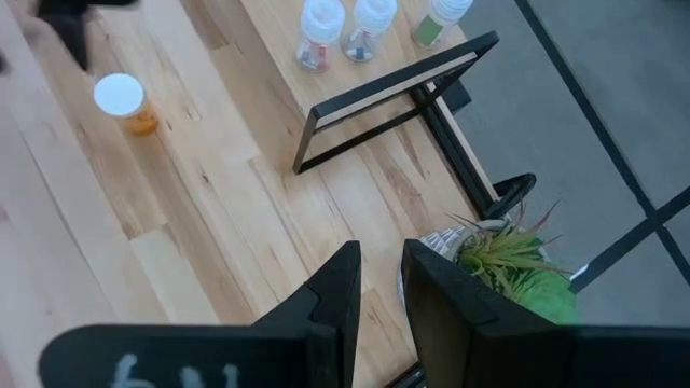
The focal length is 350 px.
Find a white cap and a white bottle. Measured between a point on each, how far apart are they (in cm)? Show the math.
White cap: at (119, 91), depth: about 35.1 cm
White bottle: at (429, 32), depth: about 33.3 cm
Offset across the image: about 31.2 cm
Depth offset = 35.1 - 33.3 = 1.8 cm
Distance = sqrt(offset across the image^2 + depth offset^2) = sqrt(31.2^2 + 1.8^2) = 31.3 cm
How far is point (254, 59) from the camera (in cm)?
46.2
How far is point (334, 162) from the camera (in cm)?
46.2
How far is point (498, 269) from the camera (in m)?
0.31
